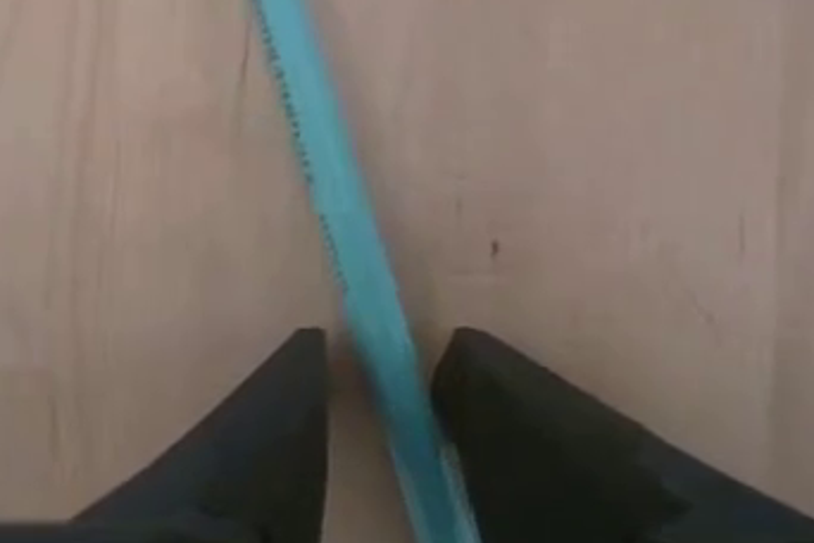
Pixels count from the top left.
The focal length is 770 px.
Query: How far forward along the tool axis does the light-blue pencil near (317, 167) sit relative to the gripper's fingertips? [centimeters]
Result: 0.7 cm.
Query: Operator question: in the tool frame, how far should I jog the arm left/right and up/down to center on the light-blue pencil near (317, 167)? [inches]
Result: Left: 0.4 in, then up: 1.2 in.
